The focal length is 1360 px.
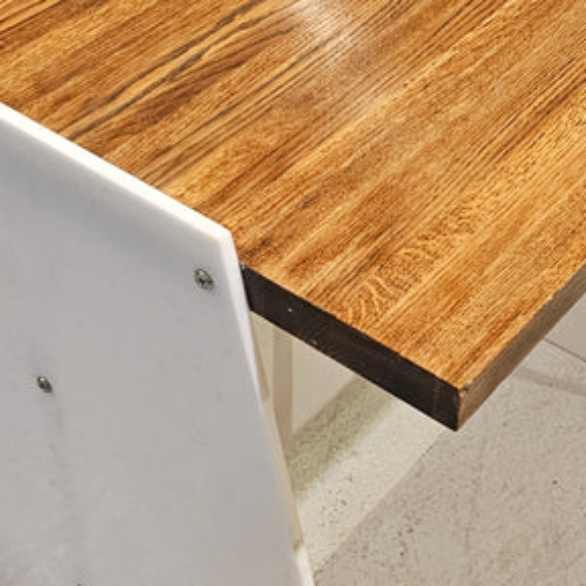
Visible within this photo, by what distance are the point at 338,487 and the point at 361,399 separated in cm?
15

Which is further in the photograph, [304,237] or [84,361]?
[84,361]

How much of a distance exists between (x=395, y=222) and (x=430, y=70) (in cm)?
20

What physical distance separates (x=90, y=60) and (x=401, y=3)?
279 millimetres

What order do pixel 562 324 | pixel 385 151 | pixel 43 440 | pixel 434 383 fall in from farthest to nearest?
pixel 562 324 > pixel 43 440 > pixel 385 151 > pixel 434 383

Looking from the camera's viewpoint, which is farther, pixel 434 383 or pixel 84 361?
pixel 84 361

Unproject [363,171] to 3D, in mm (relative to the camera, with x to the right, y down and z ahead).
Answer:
(52, -90, 1011)

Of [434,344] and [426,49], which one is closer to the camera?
[434,344]

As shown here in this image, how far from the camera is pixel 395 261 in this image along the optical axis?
3.06ft

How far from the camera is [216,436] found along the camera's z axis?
1.07 meters

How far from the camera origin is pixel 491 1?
3.93 feet

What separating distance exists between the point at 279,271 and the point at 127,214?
115 millimetres

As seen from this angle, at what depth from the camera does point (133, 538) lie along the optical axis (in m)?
1.27

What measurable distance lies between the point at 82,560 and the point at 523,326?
2.12ft

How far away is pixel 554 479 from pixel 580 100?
767 mm

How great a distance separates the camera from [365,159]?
40.2 inches

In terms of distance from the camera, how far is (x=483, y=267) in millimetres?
926

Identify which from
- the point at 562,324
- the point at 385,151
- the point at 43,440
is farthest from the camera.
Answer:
the point at 562,324

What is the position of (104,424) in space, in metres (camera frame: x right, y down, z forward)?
(-0.16, 0.11, 1.18)

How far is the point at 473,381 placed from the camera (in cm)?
85

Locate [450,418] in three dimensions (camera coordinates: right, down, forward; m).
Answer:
(0.10, 0.08, 0.86)

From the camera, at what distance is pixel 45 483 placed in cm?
133

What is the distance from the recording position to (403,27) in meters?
1.16
